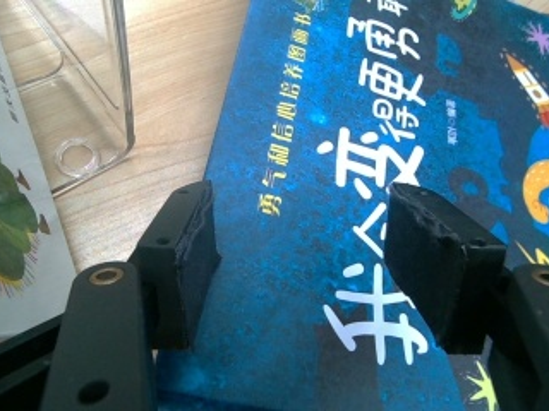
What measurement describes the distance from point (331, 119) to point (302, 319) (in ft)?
0.258

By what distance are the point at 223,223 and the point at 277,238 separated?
0.016 m

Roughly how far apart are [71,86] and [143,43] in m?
0.037

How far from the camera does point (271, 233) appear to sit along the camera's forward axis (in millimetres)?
110

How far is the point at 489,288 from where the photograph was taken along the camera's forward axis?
7.0 centimetres

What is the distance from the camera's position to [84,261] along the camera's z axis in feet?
0.407

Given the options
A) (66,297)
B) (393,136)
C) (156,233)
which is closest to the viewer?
(156,233)

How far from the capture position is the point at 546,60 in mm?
203

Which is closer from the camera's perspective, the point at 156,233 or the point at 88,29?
the point at 156,233

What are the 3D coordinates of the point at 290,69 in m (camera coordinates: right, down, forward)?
(0.007, -0.055, 0.151)

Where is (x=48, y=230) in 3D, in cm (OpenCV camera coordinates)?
(-6.7, 0.7, 10.8)

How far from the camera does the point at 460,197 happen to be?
149 mm

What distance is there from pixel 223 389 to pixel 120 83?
0.088 metres

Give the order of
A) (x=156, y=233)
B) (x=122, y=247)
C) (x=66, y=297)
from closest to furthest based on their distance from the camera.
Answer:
(x=156, y=233)
(x=66, y=297)
(x=122, y=247)

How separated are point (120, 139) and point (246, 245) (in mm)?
74

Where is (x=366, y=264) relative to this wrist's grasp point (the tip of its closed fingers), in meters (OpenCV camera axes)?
(0.021, 0.016, 0.003)

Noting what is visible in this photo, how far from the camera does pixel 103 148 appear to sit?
0.139 m

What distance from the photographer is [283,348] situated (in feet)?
0.315

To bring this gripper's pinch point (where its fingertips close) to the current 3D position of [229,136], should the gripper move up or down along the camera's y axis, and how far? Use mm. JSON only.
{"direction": "up", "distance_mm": 26}

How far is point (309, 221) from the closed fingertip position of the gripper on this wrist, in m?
0.007

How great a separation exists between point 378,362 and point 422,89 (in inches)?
4.86

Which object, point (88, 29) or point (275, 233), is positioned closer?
point (275, 233)

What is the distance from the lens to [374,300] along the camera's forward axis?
0.109 m

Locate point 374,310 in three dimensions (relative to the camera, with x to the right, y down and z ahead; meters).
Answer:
(0.029, 0.030, 0.107)

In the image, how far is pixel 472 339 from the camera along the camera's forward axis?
74 mm

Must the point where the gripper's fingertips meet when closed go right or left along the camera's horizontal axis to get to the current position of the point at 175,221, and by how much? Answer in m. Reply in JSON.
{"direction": "left", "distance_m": 0.028}

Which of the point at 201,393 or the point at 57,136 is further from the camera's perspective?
the point at 57,136
